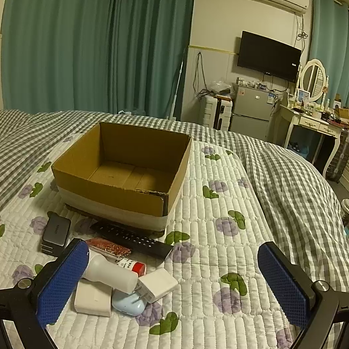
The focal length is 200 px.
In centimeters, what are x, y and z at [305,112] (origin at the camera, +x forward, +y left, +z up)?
(174.7, -138.9, 67.3)

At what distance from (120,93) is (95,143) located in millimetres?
2118

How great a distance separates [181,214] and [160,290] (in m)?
0.17

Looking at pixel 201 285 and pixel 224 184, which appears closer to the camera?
pixel 201 285

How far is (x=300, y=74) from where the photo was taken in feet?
5.84

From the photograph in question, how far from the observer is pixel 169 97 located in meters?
2.28

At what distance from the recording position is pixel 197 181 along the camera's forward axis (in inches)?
18.67

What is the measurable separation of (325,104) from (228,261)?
8.385 feet

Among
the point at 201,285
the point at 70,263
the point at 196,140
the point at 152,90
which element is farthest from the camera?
the point at 152,90

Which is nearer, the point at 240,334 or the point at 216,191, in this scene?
the point at 240,334

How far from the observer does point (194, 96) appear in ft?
7.21

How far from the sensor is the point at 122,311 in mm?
227

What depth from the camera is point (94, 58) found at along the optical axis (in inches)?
68.49

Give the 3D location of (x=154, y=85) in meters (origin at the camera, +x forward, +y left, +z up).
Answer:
(2.216, 0.236, 1.037)

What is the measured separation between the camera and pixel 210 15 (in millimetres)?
1720

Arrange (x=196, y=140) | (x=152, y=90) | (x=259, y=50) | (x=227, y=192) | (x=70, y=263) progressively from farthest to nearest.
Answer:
(x=152, y=90) > (x=259, y=50) > (x=196, y=140) > (x=227, y=192) > (x=70, y=263)

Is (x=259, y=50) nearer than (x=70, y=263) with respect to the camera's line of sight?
No

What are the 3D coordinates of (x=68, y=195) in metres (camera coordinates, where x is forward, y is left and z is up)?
(0.328, 0.192, -0.036)

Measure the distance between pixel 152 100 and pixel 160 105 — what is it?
114mm

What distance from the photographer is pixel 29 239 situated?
0.921 ft

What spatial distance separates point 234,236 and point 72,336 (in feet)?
1.00

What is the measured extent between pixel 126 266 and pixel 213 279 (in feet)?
0.44

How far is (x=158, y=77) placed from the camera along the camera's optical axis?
2.18 metres
